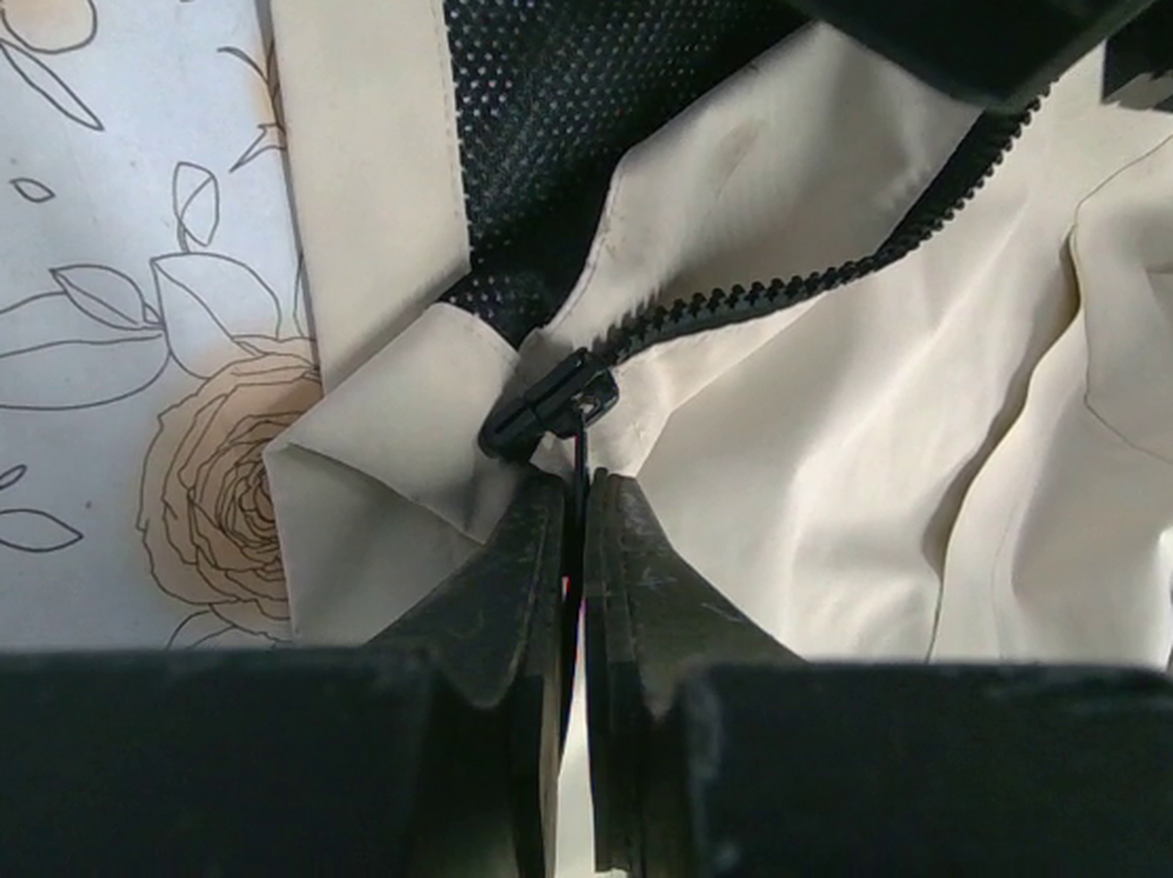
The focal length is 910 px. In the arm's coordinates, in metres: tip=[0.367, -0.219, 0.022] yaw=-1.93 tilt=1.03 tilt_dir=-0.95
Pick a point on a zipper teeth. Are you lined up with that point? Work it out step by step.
Zipper teeth: pixel (723, 308)
Where the gripper would land if lowered vertically: (558, 489)
Offset right in the picture ~ 0.025 m
Offset up in the picture ~ 0.031 m
Picture right, in the arm's axes = (cos(yaw), sin(yaw)) = (cos(-1.93), sin(-1.93)) = (-0.352, -0.936)
Picture up, in the arm's axes = (-sin(yaw), cos(yaw)) = (0.936, -0.352)
Move = offset right * picture right + offset up * picture up = 0.025 * (-0.352, -0.936) + 0.031 * (0.936, -0.352) = (0.020, -0.034) m
New position = tip + move = (0.367, -0.219) + (0.020, -0.034) = (0.387, -0.253) m
Length of the move = sqrt(0.020**2 + (-0.034)**2) = 0.039 m
Lined up (within 0.02 m)? 0.039 >= 0.02, so no
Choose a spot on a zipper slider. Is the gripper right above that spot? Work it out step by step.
Zipper slider: pixel (573, 394)
Where the gripper would land if lowered vertically: (558, 489)
Offset right in the picture ~ -0.009 m
Offset up in the picture ~ 0.018 m
Picture right, in the arm's axes = (cos(yaw), sin(yaw)) = (cos(-1.93), sin(-1.93)) = (-0.352, -0.936)
Picture up, in the arm's axes = (-sin(yaw), cos(yaw)) = (0.936, -0.352)
Move = offset right * picture right + offset up * picture up = -0.009 * (-0.352, -0.936) + 0.018 * (0.936, -0.352) = (0.020, 0.002) m
New position = tip + move = (0.367, -0.219) + (0.020, 0.002) = (0.387, -0.217) m
Length of the move = sqrt(0.020**2 + 0.002**2) = 0.02010 m
Lined up (within 0.02 m)? 0.02010 >= 0.02, so no
